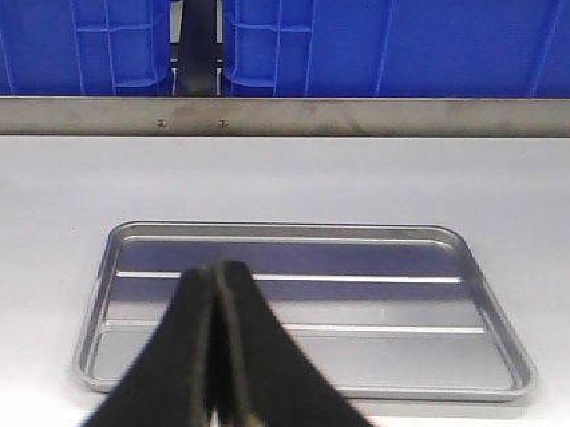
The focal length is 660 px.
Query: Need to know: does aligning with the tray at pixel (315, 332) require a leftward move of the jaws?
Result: no
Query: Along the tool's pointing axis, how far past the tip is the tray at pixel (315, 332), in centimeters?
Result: 21.1 centimeters more.
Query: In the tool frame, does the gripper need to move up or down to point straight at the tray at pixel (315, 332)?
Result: The gripper should go down.
